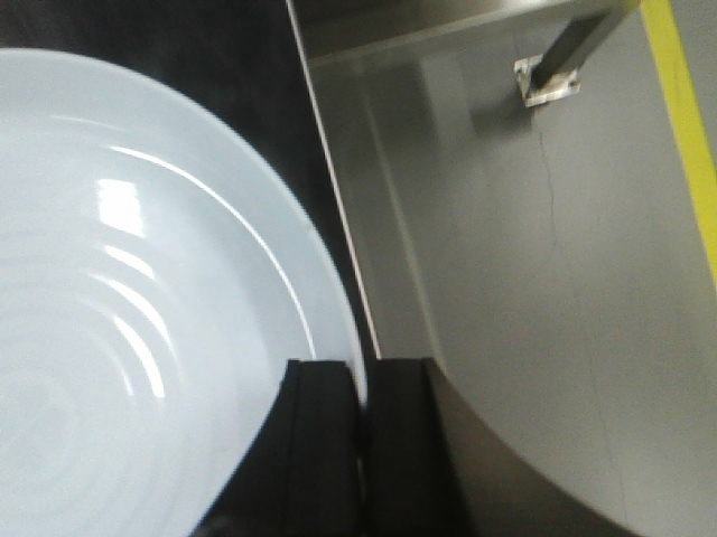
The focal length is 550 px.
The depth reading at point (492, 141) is 996 mm.
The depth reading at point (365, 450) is 93 mm.
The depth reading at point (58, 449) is 147 mm.
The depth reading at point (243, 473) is 83 mm.
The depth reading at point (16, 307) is 150 mm.
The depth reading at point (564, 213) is 940 mm.
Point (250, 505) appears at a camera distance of 76 mm.
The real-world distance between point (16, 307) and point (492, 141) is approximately 933 mm.
